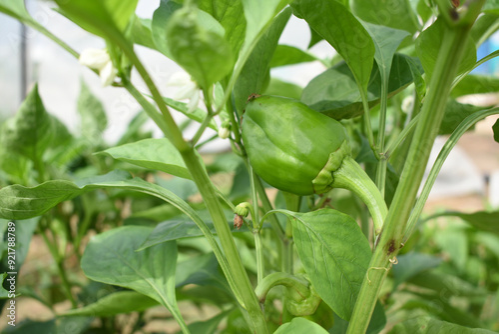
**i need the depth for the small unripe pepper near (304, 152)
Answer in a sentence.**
I'd say 36.2cm.

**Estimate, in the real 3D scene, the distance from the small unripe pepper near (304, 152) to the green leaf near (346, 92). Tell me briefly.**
approx 7.9cm

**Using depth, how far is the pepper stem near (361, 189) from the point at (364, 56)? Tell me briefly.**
7.7cm or so.

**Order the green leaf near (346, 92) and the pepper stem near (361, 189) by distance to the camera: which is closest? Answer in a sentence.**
The pepper stem is closer to the camera.

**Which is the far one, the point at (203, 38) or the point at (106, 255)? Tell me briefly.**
The point at (106, 255), by depth.

